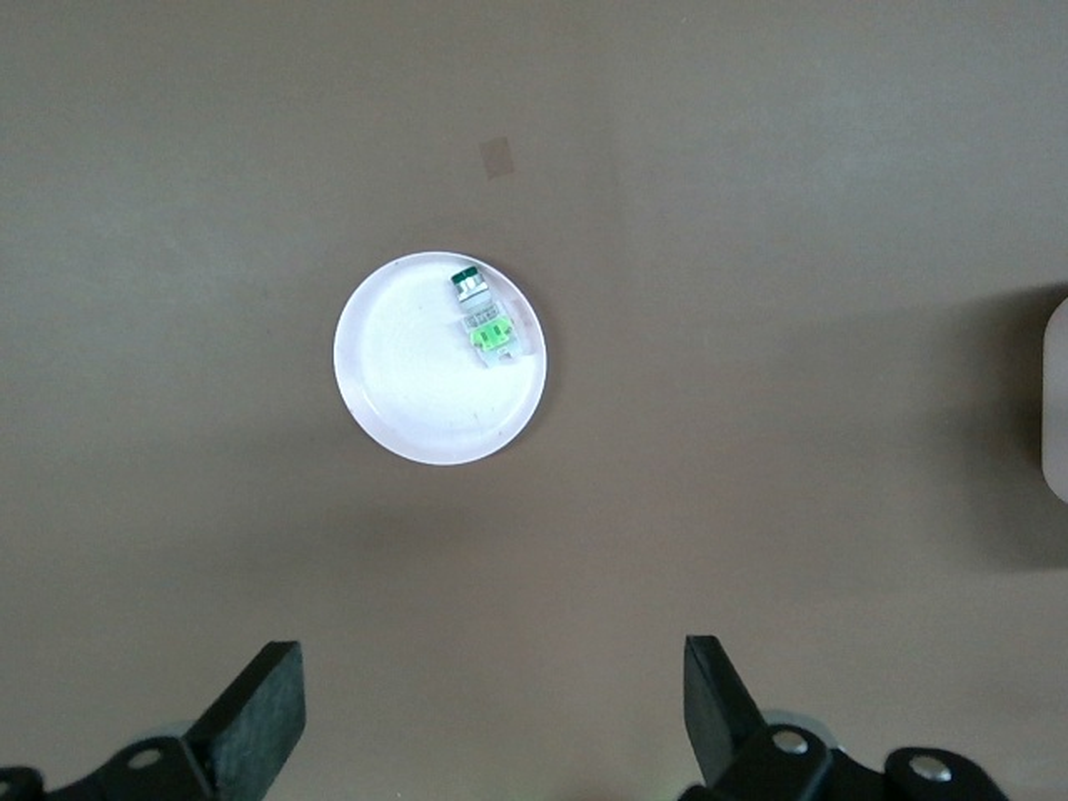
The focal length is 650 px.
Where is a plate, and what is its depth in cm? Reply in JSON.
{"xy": [418, 387], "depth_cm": 57.7}
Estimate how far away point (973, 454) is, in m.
0.568
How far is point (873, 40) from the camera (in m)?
0.505
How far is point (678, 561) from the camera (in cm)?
60.1
